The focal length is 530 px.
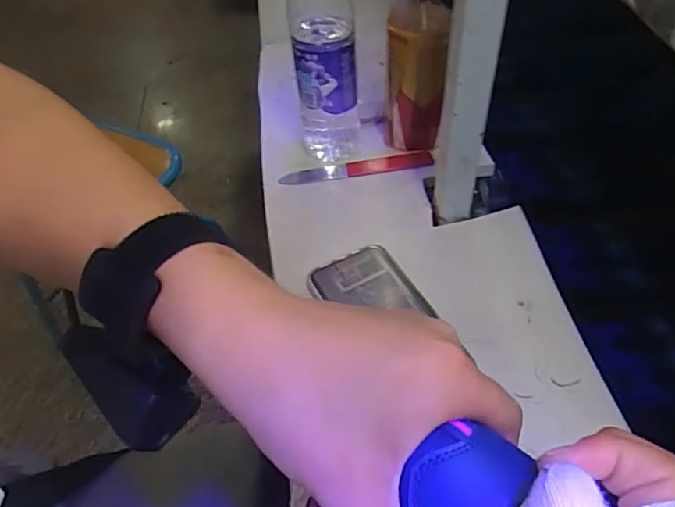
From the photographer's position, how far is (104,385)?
10.07 inches

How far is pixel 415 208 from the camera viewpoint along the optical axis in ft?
1.795

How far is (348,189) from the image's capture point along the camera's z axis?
58.2 cm

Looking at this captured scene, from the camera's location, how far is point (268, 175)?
0.601 m

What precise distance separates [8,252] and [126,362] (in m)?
0.082

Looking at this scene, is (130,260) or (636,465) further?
(130,260)

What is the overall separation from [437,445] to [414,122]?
0.438 metres

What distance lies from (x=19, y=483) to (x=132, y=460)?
4.04 inches

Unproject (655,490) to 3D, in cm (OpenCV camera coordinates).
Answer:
(10.1, 7.5, 16.0)

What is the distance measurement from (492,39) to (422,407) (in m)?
0.306

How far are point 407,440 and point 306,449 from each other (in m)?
0.039

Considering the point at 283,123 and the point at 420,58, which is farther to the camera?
the point at 283,123

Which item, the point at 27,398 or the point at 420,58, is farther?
the point at 27,398

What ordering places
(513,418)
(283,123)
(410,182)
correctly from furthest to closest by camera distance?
(283,123) → (410,182) → (513,418)

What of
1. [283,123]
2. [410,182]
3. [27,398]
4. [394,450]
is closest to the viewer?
[394,450]

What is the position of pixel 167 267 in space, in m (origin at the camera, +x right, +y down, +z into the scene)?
(-0.068, 0.006, 0.223)

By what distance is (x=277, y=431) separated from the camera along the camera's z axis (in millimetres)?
205

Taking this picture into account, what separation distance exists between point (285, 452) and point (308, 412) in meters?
0.018

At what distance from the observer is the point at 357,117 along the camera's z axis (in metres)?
0.626

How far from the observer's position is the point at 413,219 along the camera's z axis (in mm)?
536

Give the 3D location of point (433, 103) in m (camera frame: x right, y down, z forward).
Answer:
(0.101, -0.153, 0.552)

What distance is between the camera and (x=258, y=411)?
20.7cm

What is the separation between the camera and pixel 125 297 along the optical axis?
0.757ft
